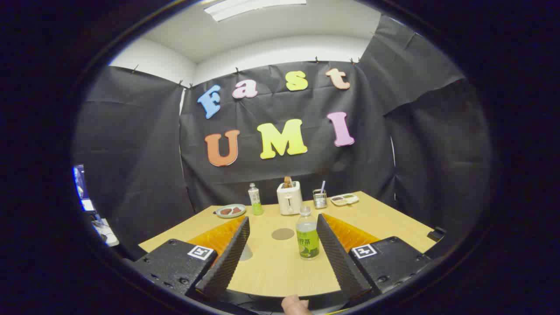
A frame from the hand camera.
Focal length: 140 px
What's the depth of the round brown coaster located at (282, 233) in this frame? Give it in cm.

approximately 49.4 centimeters

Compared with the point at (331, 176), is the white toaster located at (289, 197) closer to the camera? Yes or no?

yes

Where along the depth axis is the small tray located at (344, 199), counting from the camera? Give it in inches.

approximately 29.0 inches

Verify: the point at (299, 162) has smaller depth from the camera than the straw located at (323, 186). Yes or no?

no

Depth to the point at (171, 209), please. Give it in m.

approximately 0.773 meters

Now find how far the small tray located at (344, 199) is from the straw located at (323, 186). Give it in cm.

approximately 16.1 centimeters

